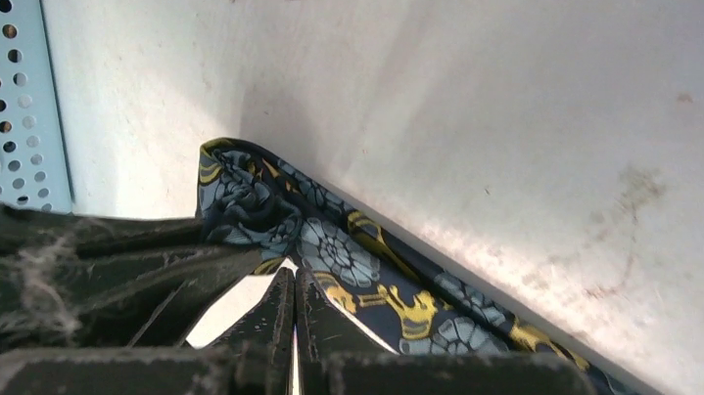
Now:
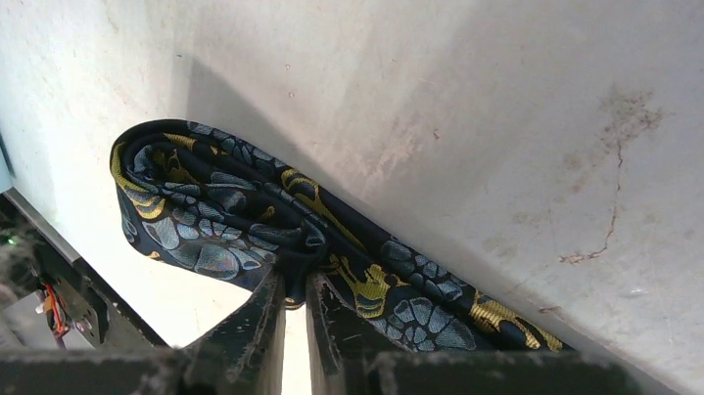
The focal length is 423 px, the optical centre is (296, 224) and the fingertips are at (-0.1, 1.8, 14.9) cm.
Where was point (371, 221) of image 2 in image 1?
[426, 257]
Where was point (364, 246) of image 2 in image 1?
[418, 277]
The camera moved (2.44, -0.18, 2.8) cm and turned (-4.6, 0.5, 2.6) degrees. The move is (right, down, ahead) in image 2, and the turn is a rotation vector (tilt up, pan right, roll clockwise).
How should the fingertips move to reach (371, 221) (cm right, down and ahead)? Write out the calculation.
Match in image 1: (426, 257)
Lens distortion: small
With the camera's turn undone = (426, 257) rotated by (4.6, -0.5, -2.6) degrees = (422, 217)
Parallax in x = 422 - 371 = 51 px
Pixels from centre = 422 - 296 = 126 px
Depth = (focal length * move right - pixels from centre * move ahead) / parallax = (423 * 2.44 - 126 * 2.8) / 51 = (1032.12 - 352.8) / 51 = 679.32 / 51 = 13.3 cm
Right of the camera = (x - centre x) * depth / focal length = (371 - 296) * 13.3 / 423 = 2.4 cm
Down from the camera = (y - centre y) * depth / focal length = (221 - 224) * 13.3 / 423 = -0.1 cm
From the fingertips = (right, down, depth) - fingertips = (2.4, -0.1, 13.3) - (-0.1, 1.8, 14.9) = (2.5, -1.9, -1.6) cm
Between the fingers? no
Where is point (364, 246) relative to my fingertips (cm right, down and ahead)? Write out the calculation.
Match in image 1: (418, 277)
Lens distortion: small
With the camera's turn undone = (418, 277) rotated by (4.6, -0.5, -2.6) degrees = (415, 237)
Parallax in x = 415 - 364 = 51 px
Pixels from centre = 415 - 296 = 119 px
Depth = (focal length * move right - pixels from centre * move ahead) / parallax = (423 * 2.44 - 119 * 2.8) / 51 = (1032.12 - 333.2) / 51 = 698.92 / 51 = 13.7 cm
Right of the camera = (x - centre x) * depth / focal length = (364 - 296) * 13.7 / 423 = 2.2 cm
Down from the camera = (y - centre y) * depth / focal length = (246 - 224) * 13.7 / 423 = 0.7 cm
From the fingertips = (right, down, depth) - fingertips = (2.2, 0.7, 13.7) - (-0.1, 1.8, 14.9) = (2.3, -1.1, -1.2) cm
Between the fingers? maybe
